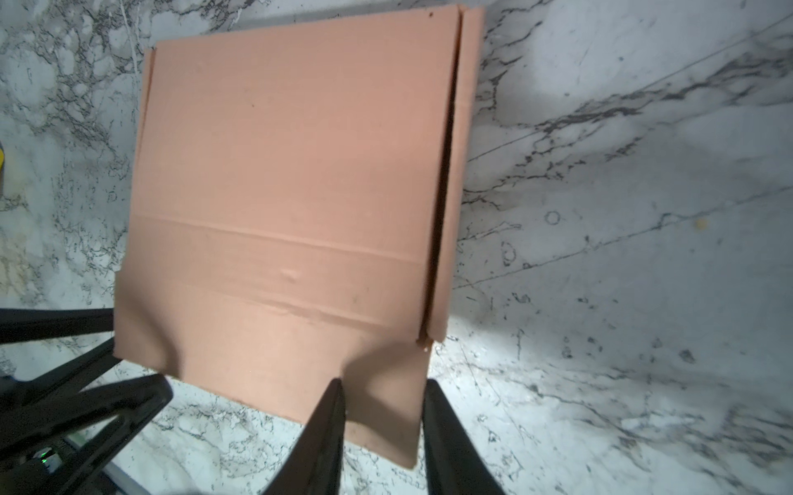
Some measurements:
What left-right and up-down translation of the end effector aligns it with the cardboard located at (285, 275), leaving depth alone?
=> Left by 3.8cm and up by 3.1cm
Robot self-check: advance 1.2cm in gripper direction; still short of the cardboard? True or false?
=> True
